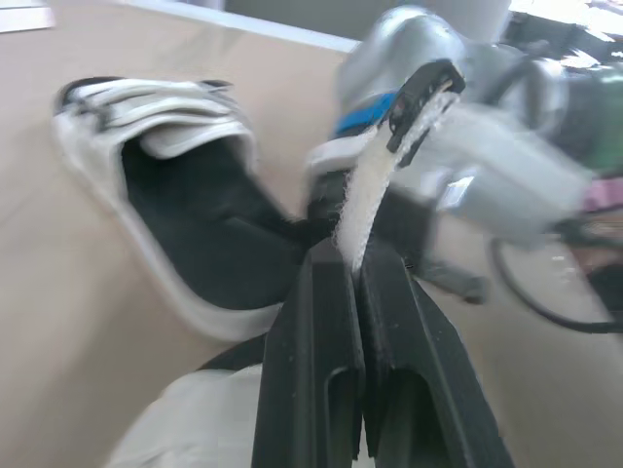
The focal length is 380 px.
Work out whether pixel (198, 264) or the white strap at (376, 185) is the more distant one. Format: JSON
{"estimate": "pixel (198, 264)"}
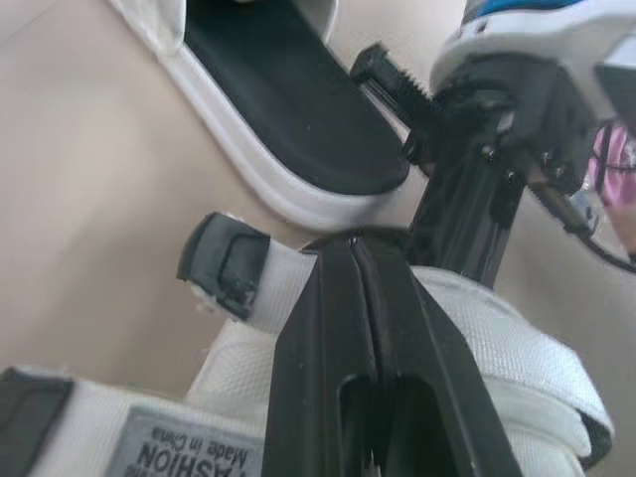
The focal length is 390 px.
Work out whether the white strap at (267, 284) or pixel (455, 40) is the more distant one. Format: JSON
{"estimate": "pixel (455, 40)"}
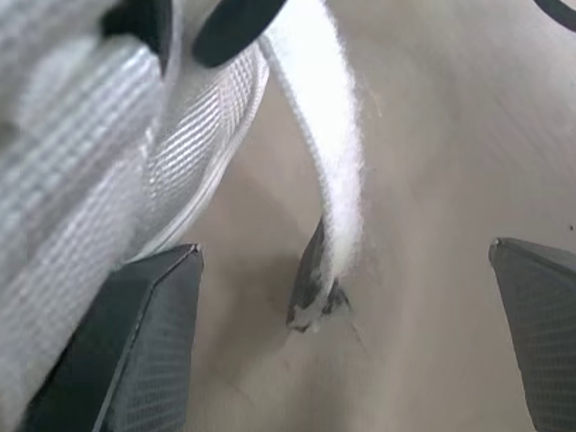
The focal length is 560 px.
Work out whether the loose white strap at (327, 140) or pixel (406, 199) is the more distant one. Format: JSON
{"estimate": "pixel (406, 199)"}
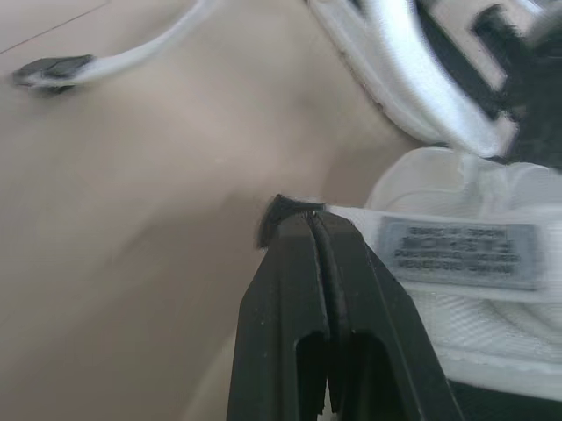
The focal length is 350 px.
Work out whether pixel (456, 160) or pixel (457, 323) is the more distant one. Format: JSON
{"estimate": "pixel (456, 160)"}
